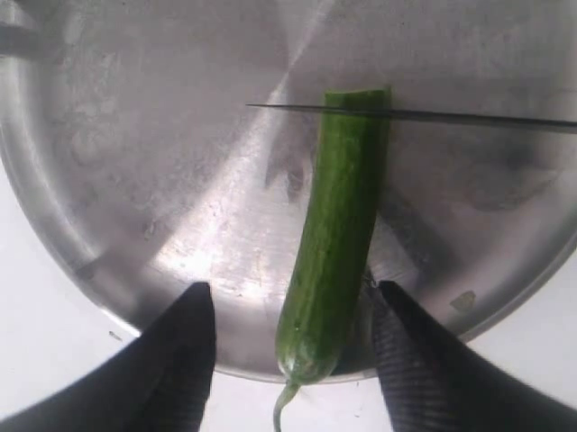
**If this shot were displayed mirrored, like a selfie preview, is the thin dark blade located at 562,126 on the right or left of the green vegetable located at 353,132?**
left

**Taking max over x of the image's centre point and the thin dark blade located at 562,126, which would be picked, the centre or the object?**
the object

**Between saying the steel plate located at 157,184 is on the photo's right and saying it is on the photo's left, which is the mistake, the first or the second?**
the first

